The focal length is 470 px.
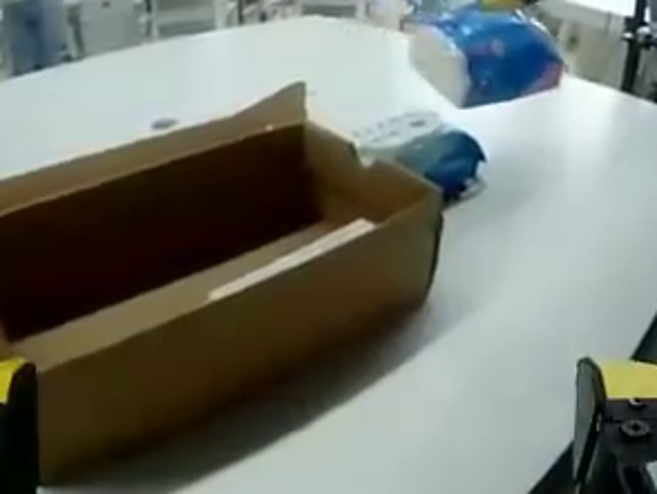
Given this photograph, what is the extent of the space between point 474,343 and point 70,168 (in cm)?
39.5

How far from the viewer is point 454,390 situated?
275 mm

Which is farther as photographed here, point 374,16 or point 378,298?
point 374,16

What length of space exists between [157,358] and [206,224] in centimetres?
17.2

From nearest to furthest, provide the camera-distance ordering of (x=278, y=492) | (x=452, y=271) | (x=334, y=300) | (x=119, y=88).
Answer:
(x=278, y=492) < (x=334, y=300) < (x=452, y=271) < (x=119, y=88)

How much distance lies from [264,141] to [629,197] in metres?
0.385

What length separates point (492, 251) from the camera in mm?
381

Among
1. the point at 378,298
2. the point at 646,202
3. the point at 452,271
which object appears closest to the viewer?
the point at 378,298

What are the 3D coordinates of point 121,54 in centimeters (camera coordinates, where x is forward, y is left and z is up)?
(98.6, 49.4, 44.6)

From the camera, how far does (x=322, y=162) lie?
0.383 m

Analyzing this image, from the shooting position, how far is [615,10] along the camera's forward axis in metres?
1.806

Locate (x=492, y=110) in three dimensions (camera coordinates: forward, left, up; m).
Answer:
(0.637, -0.240, 0.189)

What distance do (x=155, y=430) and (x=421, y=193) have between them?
21.7cm

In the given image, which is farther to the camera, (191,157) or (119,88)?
(119,88)

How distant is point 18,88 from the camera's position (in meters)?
0.812

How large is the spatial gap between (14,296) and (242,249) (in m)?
0.188

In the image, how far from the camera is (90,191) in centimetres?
29.7

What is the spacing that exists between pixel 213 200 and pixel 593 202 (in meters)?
0.372

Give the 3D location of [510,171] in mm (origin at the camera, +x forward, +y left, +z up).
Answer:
(492, -202, 78)

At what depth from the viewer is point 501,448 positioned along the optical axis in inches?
9.42

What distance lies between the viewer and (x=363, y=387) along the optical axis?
28.0 cm

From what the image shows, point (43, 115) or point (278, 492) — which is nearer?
point (278, 492)

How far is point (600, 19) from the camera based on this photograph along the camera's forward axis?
178.4cm
